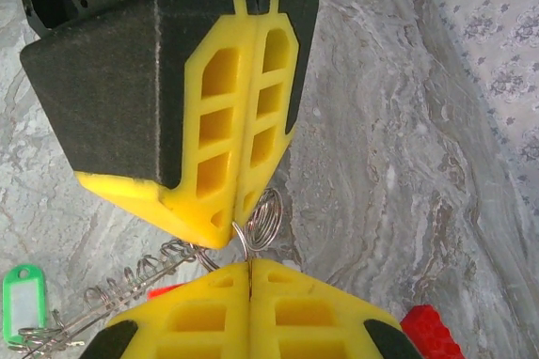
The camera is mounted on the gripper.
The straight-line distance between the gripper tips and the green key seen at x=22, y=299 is 21 centimetres.
